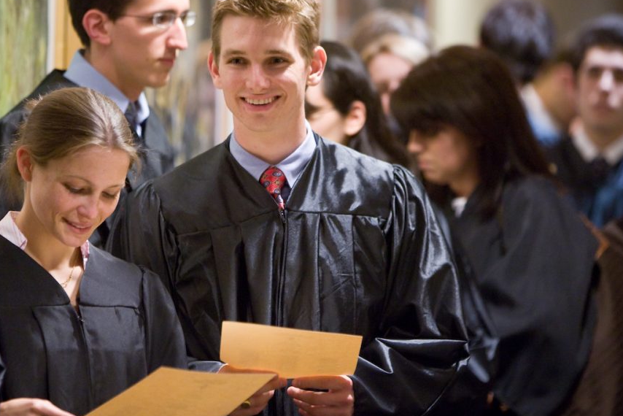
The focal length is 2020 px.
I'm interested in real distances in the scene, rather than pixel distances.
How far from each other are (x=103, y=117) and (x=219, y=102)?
5153 mm

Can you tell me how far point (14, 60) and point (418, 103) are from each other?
1934mm

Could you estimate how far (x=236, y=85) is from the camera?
18.9 feet

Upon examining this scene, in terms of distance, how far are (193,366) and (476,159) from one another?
297cm

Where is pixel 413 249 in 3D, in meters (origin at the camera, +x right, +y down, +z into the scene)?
(0.31, 0.13, 6.08)

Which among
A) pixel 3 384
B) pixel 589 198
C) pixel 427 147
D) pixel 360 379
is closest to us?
pixel 3 384

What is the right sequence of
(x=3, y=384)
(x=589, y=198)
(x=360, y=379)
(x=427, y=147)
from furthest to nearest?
(x=589, y=198), (x=427, y=147), (x=360, y=379), (x=3, y=384)

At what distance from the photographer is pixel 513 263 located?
790 centimetres

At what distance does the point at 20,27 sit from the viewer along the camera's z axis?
23.5ft

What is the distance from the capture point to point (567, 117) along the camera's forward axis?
46.8 feet

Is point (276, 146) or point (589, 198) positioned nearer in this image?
point (276, 146)

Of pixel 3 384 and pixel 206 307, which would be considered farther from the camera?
pixel 206 307

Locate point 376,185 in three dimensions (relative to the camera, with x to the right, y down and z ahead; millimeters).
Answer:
(195, -70, 6114)

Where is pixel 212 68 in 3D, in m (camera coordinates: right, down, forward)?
(-0.30, -0.42, 6.05)

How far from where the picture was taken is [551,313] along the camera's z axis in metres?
7.70

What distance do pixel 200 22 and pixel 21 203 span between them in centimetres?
391

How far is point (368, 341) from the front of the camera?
600 centimetres

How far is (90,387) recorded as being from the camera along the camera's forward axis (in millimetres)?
5144

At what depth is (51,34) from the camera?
7.59 meters

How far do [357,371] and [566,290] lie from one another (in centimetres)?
221

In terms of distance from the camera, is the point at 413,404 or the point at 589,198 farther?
the point at 589,198

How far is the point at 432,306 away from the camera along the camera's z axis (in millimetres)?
5987

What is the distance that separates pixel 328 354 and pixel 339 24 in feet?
32.3
